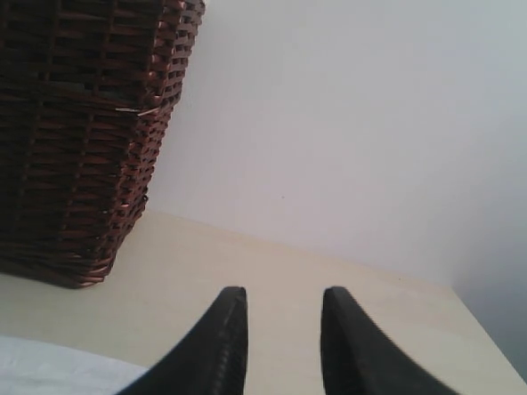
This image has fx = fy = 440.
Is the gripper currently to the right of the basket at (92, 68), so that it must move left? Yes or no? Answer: Yes
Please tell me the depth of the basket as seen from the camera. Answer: 37.4 cm
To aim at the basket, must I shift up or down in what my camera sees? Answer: Up
